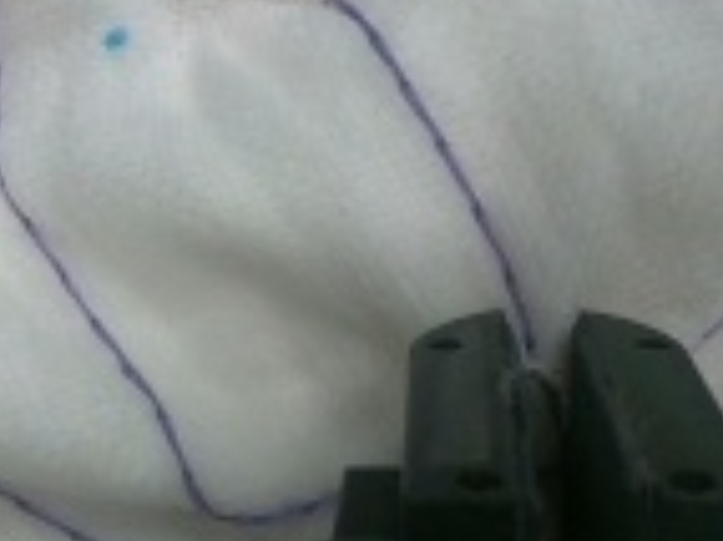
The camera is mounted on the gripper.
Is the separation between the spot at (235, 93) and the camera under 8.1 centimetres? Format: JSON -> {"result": false}
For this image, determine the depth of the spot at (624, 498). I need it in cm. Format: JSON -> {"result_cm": 7.7}
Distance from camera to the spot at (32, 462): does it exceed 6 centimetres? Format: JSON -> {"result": true}
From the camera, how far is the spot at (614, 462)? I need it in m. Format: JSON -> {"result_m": 0.081}
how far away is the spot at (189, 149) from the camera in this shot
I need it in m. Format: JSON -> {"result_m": 0.116}
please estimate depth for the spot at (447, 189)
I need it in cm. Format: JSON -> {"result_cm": 10.9}
